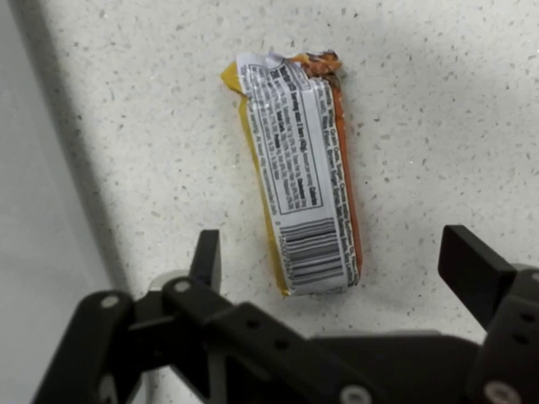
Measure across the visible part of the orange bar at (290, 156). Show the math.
Actual size ≈ 11.1 cm
Edge pixels: (279, 54), (305, 294)
Apparent size = √((305 - 279)² + (294 - 54)²) = 241 px
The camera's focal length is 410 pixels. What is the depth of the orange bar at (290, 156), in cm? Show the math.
Distance from the camera = focal length × actual size / apparent size = 410 × 11.1 / 241 = 18.9 cm
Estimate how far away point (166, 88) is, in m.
0.18
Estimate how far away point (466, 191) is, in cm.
20.7
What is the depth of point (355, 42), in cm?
18.1
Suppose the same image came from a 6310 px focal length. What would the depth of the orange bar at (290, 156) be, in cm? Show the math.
Distance from the camera = focal length × actual size / apparent size = 6310 × 11.1 / 241 = 290.6 cm
